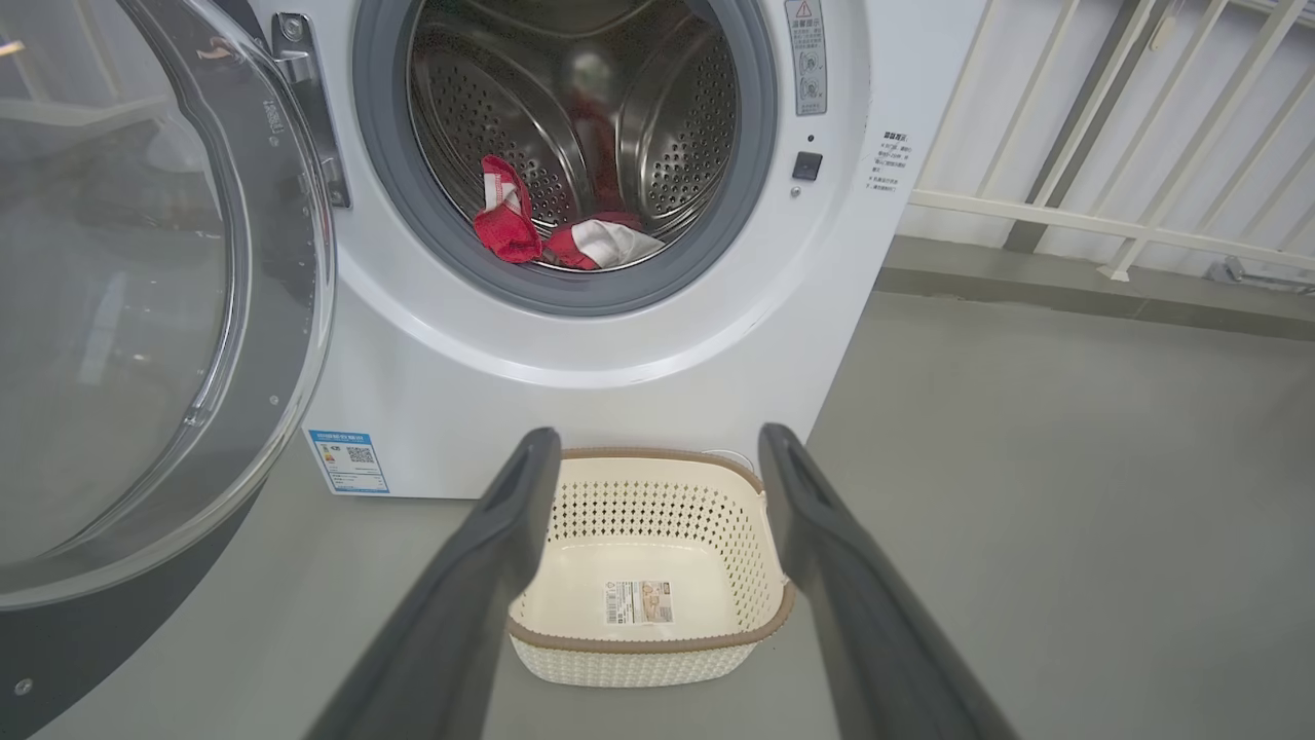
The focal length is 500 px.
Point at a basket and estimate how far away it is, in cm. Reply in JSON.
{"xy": [650, 604], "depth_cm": 57.5}
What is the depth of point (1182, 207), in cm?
132.5
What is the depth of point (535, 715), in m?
0.477
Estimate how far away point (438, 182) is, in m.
0.465
